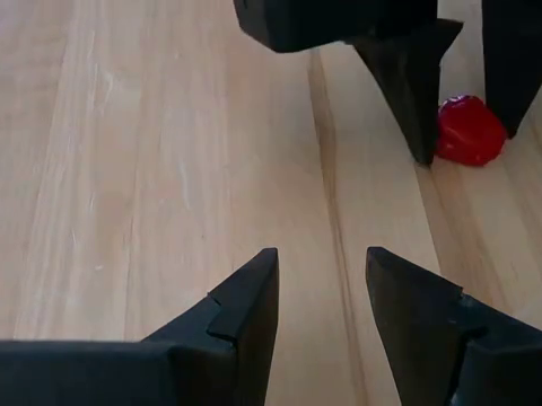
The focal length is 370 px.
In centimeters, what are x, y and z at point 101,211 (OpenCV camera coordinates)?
(-8.0, 0.4, 17.6)

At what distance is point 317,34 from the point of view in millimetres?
114

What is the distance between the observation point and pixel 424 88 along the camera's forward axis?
0.493 ft

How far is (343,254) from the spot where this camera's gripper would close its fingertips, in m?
0.060

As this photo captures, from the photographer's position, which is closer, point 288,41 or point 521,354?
point 521,354

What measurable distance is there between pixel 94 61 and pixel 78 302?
0.137 meters

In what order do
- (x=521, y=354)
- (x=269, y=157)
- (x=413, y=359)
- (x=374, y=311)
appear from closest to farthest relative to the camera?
(x=521, y=354) → (x=413, y=359) → (x=374, y=311) → (x=269, y=157)

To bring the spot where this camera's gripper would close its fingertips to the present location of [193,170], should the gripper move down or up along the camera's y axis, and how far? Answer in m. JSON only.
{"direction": "up", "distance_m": 0.036}

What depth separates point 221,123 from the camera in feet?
0.639

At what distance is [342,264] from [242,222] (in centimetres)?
5.0

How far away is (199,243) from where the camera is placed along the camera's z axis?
0.553 ft

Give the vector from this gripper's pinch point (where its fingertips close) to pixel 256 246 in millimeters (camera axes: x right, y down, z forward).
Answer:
(-21, 0, 59)

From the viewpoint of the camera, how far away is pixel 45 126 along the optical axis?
0.642 ft

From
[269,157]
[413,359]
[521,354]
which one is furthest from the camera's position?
[269,157]

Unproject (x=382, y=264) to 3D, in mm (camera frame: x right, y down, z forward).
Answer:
(28, 16, 91)

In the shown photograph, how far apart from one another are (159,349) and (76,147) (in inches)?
7.25

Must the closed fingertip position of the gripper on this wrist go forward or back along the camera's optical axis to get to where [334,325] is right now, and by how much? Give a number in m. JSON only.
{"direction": "forward", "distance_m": 0.044}

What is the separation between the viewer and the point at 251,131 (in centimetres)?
19.3

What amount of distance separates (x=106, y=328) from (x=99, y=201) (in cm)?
6.0

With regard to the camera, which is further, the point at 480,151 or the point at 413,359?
the point at 480,151

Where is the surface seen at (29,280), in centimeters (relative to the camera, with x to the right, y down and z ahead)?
(-10.5, 3.4, 16.3)

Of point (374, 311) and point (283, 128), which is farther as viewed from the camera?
point (283, 128)

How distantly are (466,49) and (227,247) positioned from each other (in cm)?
18.3

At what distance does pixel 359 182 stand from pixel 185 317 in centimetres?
13.3

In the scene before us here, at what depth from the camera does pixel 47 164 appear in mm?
187

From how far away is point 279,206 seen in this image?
175mm

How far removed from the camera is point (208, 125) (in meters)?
0.195
